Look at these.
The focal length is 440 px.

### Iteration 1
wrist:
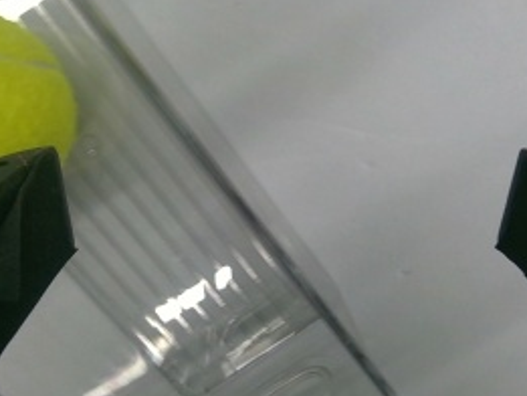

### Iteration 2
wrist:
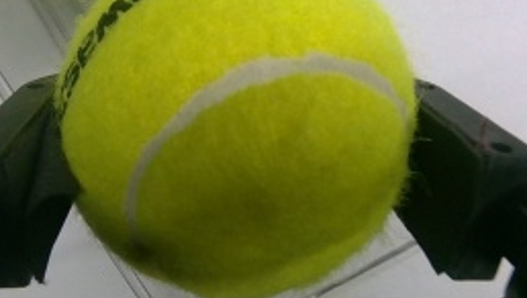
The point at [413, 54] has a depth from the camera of 0.214 m.
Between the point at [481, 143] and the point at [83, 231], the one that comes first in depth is the point at [481, 143].
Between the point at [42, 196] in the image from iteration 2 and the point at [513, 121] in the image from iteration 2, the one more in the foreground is the point at [42, 196] in the image from iteration 2.
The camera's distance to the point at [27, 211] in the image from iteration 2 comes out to 0.072 m.
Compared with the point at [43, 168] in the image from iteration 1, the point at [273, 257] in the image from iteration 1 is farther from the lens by 0.122 m.
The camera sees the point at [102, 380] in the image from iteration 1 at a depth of 0.216 m.
